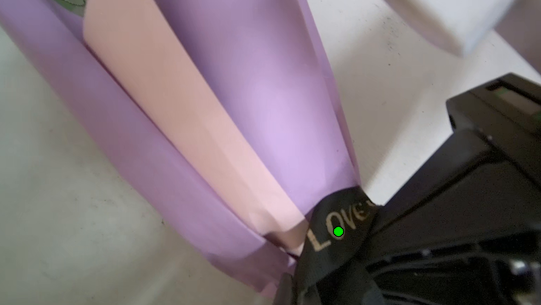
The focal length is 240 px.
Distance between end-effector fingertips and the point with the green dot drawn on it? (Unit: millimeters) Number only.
28

